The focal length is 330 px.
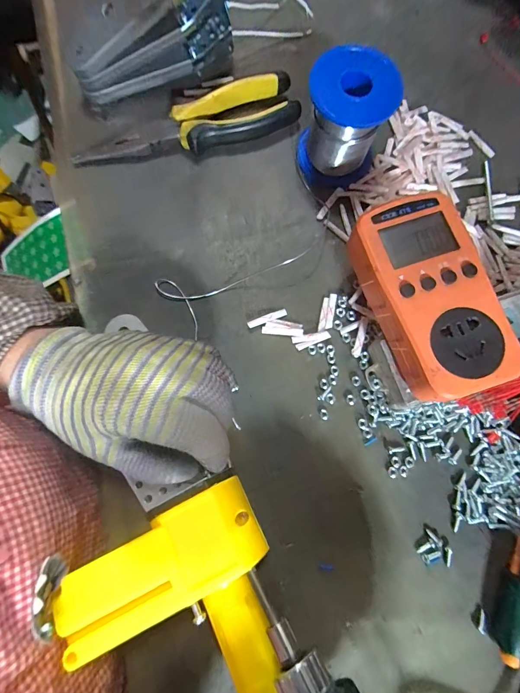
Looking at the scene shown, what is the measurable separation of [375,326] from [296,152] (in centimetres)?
16.0

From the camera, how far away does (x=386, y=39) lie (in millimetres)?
298

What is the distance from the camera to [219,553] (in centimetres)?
17.8

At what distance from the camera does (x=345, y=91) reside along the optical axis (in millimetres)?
218

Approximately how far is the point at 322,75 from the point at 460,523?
0.319 m

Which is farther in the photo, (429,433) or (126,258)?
(126,258)

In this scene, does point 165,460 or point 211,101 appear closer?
point 165,460

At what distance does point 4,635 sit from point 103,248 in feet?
0.780

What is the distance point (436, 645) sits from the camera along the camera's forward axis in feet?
0.722

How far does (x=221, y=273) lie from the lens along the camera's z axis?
0.860 feet

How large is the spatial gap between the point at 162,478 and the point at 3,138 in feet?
5.567

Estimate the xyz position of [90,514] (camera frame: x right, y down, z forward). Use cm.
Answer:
(-11.3, 11.2, 21.9)

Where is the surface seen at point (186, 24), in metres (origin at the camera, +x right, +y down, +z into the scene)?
(-0.054, -0.237, 0.243)

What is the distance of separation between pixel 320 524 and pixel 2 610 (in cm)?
17.8

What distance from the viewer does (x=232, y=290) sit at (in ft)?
0.858

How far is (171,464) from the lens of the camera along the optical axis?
0.190m

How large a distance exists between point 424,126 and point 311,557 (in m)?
0.348

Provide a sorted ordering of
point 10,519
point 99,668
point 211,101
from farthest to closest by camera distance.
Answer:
point 211,101, point 99,668, point 10,519

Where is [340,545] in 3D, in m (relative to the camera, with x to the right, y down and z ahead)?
(0.056, 0.138, 0.229)

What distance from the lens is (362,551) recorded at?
0.752ft

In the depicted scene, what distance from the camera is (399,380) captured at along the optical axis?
0.718 feet

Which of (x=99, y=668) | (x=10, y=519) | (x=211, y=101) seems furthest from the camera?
(x=211, y=101)

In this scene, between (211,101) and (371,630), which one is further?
(211,101)
